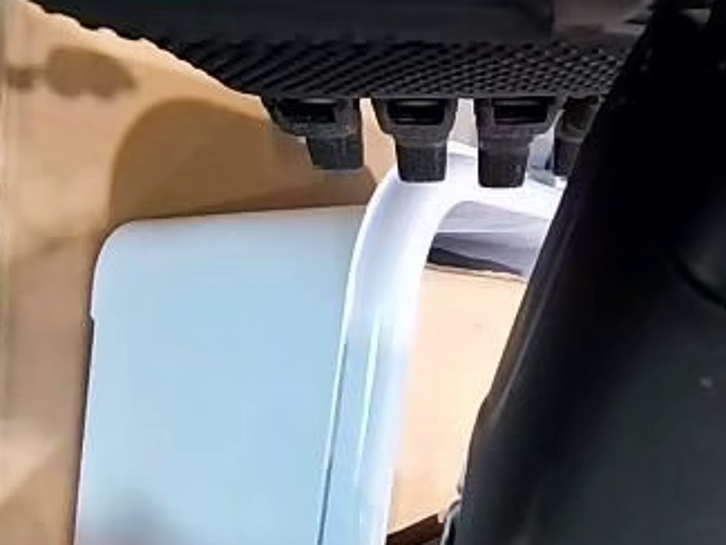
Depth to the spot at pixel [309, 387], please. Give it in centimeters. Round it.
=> 32
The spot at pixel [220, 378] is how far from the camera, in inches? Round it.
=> 15
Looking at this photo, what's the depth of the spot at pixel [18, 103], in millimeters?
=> 445
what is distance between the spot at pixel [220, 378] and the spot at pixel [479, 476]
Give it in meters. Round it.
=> 0.31
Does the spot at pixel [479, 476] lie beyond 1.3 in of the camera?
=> yes
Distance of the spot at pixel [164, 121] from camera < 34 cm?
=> no
